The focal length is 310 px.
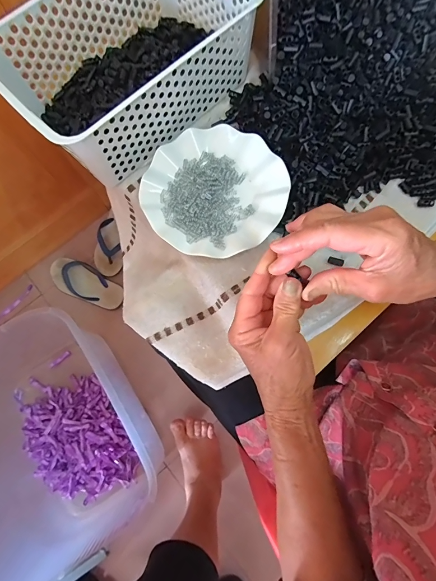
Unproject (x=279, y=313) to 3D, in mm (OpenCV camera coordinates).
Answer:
(55, 21, 279)

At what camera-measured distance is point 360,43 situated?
40.7cm

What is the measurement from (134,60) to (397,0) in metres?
0.350

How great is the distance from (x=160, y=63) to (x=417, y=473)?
52.9cm

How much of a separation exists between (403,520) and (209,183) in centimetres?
39.0

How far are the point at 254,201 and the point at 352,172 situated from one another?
0.440 ft

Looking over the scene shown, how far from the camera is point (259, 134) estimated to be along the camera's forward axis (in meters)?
0.415

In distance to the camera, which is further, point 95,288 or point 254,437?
point 95,288

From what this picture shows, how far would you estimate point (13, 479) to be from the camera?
0.814 meters

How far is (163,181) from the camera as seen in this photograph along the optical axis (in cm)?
41.6

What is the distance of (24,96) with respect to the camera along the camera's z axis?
43.4 centimetres

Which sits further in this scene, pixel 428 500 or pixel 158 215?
pixel 158 215

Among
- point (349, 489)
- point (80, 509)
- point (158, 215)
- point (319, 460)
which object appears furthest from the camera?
point (80, 509)

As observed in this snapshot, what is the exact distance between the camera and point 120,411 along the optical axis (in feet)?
1.984

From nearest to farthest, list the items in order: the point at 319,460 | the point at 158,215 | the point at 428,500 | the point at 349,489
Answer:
1. the point at 428,500
2. the point at 319,460
3. the point at 349,489
4. the point at 158,215

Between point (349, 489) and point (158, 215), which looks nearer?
point (349, 489)

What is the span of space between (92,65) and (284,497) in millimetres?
585

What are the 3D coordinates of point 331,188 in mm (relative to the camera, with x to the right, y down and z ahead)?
(144, -130, 398)

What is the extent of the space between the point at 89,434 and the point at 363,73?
0.891 m

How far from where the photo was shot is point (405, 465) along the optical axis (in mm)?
268

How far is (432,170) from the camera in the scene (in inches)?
16.00

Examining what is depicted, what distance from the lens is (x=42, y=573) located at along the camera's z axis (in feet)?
1.985

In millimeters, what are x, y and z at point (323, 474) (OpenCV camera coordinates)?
(96, 167, 283)
